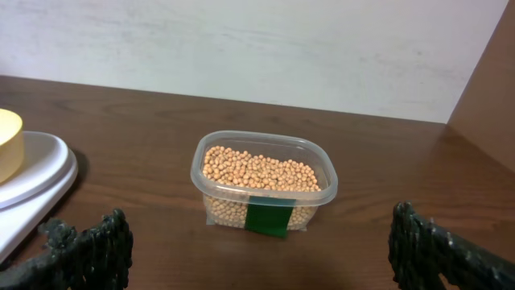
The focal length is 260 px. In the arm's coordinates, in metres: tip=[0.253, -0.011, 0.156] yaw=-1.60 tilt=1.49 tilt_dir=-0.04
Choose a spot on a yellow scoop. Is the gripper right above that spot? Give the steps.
Yellow scoop: pixel (11, 135)
Going straight down, the gripper lands: below the image
Offset right in the image ≈ -0.237 m
Offset up in the image ≈ 0.160 m
Image right, in the arm's axes = (cos(yaw), sin(yaw)) = (cos(-1.60), sin(-1.60)) = (-0.029, -1.000)
Image up, in the arm's axes = (-sin(yaw), cos(yaw)) = (1.000, -0.029)
Move = offset right * image right + offset up * image up = -0.237 * (-0.029, -1.000) + 0.160 * (1.000, -0.029) = (0.167, 0.232) m
Target = tip + move = (0.253, -0.011) + (0.167, 0.232) = (0.420, 0.221) m
Distance to move = sqrt(0.167^2 + 0.232^2) = 0.286 m
Lined up (within 0.02 m)? 0.286 >= 0.02, so no
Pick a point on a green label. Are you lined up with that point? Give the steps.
Green label: pixel (267, 220)
Going straight down, the gripper lands: below the image
Offset right in the image ≈ 0.026 m
Offset up in the image ≈ 0.136 m
Image right, in the arm's axes = (cos(yaw), sin(yaw)) = (cos(-1.60), sin(-1.60)) = (-0.029, -1.000)
Image up, in the arm's axes = (-sin(yaw), cos(yaw)) = (1.000, -0.029)
Move = offset right * image right + offset up * image up = 0.026 * (-0.029, -1.000) + 0.136 * (1.000, -0.029) = (0.135, -0.030) m
Target = tip + move = (0.253, -0.011) + (0.135, -0.030) = (0.388, -0.041) m
Distance to move = sqrt(0.135^2 + (-0.030)^2) = 0.138 m
Lined up (within 0.02 m)? 0.138 >= 0.02, so no
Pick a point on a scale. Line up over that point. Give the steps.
Scale: pixel (33, 189)
Going straight down, the gripper lands: below the image
Offset right in the image ≈ -0.218 m
Offset up in the image ≈ 0.142 m
Image right, in the arm's axes = (cos(yaw), sin(yaw)) = (cos(-1.60), sin(-1.60)) = (-0.029, -1.000)
Image up, in the arm's axes = (-sin(yaw), cos(yaw)) = (1.000, -0.029)
Move = offset right * image right + offset up * image up = -0.218 * (-0.029, -1.000) + 0.142 * (1.000, -0.029) = (0.148, 0.214) m
Target = tip + move = (0.253, -0.011) + (0.148, 0.214) = (0.401, 0.203) m
Distance to move = sqrt(0.148^2 + 0.214^2) = 0.260 m
Lined up before the move (within 0.02 m)? 0.260 >= 0.02, so no
